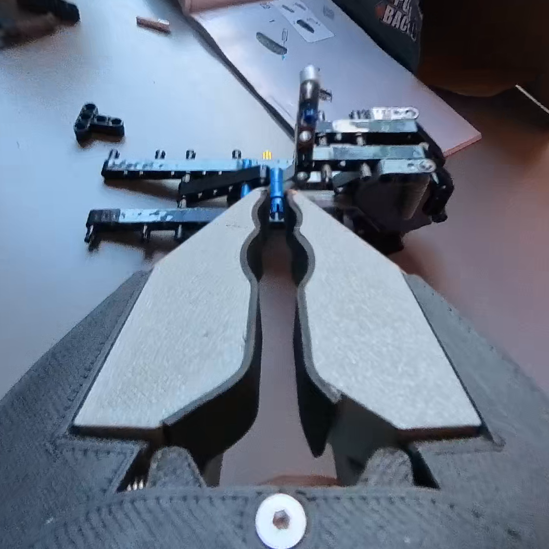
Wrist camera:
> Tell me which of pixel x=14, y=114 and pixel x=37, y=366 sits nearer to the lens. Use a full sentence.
Of pixel x=14, y=114 and pixel x=37, y=366, the shallower in depth is pixel x=37, y=366.
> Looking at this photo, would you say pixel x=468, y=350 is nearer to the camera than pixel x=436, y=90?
yes
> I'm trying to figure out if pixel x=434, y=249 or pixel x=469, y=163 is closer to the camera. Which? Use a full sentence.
From the camera's viewpoint, the closer of pixel x=434, y=249 and pixel x=469, y=163 is pixel x=434, y=249.
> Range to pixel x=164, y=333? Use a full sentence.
In camera coordinates, pixel x=164, y=333 has a depth of 8.2 cm.
